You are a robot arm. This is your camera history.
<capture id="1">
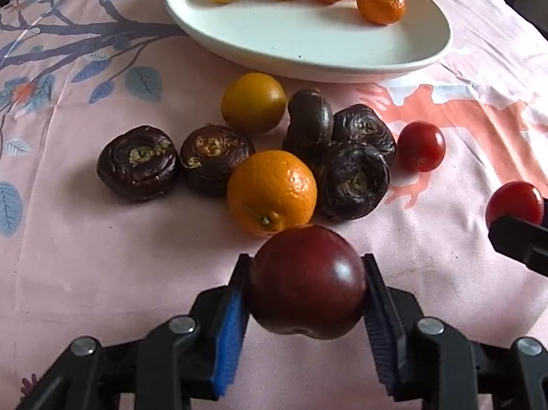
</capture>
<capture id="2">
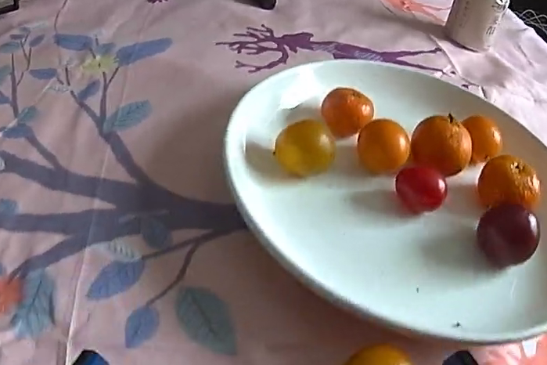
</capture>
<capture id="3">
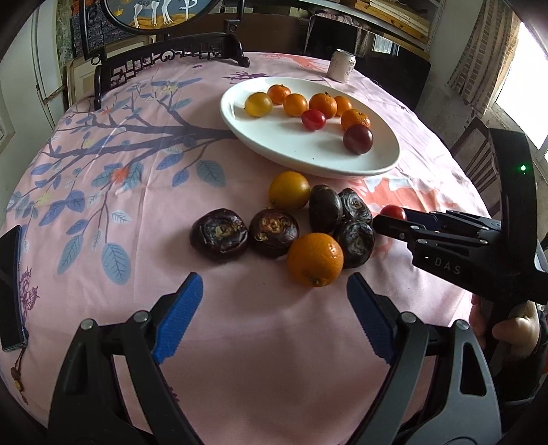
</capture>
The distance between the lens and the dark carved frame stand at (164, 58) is 355 mm.
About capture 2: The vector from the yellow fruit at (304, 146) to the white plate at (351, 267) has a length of 79 mm.
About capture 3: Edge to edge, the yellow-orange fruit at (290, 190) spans 35 mm.
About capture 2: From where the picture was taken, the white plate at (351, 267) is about 261 mm away.
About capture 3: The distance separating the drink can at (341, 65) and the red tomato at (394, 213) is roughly 460 mm.
